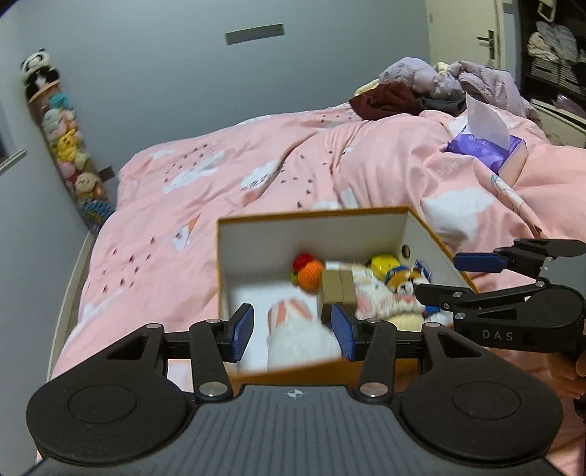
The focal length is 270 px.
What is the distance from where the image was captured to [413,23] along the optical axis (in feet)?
5.694

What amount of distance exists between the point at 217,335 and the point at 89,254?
209.9 centimetres

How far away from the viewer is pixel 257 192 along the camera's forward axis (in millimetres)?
674

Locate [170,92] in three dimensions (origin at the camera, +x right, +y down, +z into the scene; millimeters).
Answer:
(-865, -1059, 1551)

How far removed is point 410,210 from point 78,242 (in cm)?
205.1

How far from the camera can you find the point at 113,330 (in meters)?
0.286

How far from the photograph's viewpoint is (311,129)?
2.706 ft

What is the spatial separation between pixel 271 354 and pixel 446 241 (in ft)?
0.960

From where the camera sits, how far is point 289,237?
0.394 m

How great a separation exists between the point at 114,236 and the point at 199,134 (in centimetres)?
149.0

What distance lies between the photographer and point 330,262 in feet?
1.442

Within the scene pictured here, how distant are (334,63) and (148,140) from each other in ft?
5.066

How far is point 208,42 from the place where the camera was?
1.442m

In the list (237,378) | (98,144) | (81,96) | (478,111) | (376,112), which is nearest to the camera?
(237,378)

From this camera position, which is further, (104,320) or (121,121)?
(121,121)

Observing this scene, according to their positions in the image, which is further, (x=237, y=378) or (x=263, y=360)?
(x=263, y=360)

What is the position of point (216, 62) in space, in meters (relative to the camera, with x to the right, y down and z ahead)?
(-0.548, -1.272, 1.549)

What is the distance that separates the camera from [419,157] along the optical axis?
1.423 ft

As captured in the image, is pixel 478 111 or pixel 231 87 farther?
pixel 231 87

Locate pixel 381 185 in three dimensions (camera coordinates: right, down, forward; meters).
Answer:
(0.157, -0.106, 0.470)

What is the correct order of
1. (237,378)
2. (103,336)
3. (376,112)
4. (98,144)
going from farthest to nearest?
(98,144) > (376,112) > (103,336) > (237,378)

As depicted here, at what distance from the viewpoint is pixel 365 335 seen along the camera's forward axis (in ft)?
0.344

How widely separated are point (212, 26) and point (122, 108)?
0.846m
